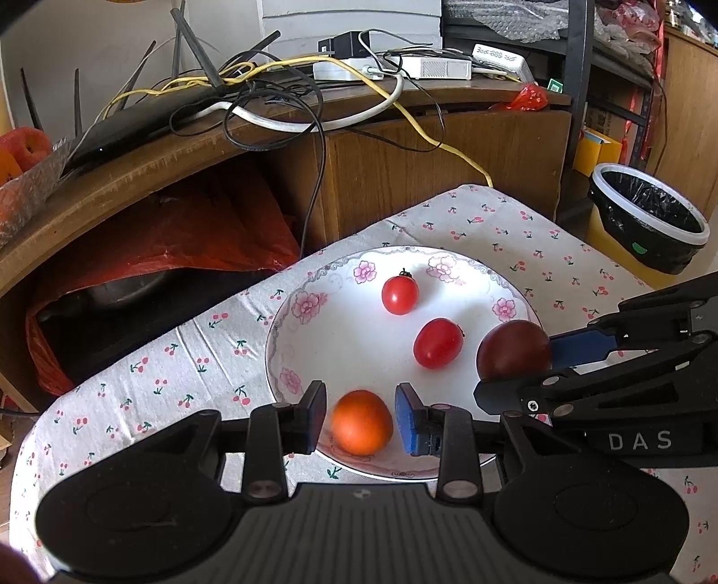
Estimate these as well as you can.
The spot at pixel (442, 73) and the spot at pixel (326, 444) differ in depth, and the closer of them is the spot at pixel (326, 444).
The range from the camera to the spot at pixel (505, 506) is 0.050m.
Of the pair the spot at pixel (478, 164) and the spot at pixel (206, 152), the one farther out is the spot at pixel (478, 164).
In terms of distance to the camera, between the spot at pixel (326, 467) and the spot at pixel (174, 463) the larger belongs to the spot at pixel (326, 467).
The distance separating the spot at pixel (478, 164) and the spot at pixel (174, 463) is roughly 0.390m.
